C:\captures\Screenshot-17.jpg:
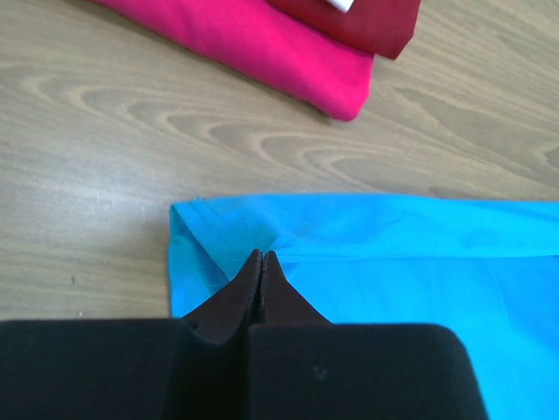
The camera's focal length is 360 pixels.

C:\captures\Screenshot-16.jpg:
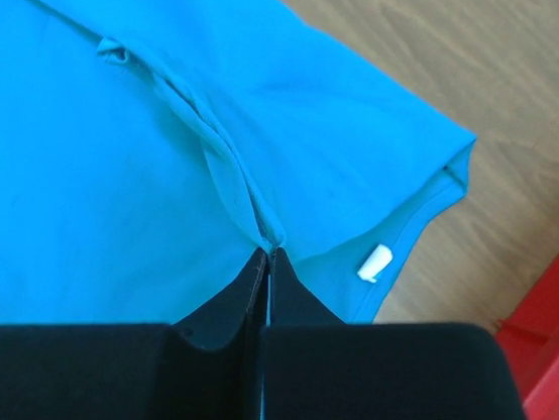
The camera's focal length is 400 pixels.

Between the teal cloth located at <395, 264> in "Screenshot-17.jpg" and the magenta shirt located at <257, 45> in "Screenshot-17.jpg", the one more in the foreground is the magenta shirt.
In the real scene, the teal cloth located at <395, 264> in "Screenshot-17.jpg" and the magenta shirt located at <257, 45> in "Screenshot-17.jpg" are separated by 191 mm, point to point.
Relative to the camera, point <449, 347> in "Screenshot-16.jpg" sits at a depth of 32 mm.
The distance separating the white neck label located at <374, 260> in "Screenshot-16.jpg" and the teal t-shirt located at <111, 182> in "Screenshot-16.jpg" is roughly 180 mm.
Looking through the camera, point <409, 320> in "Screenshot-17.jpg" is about 284 mm away.
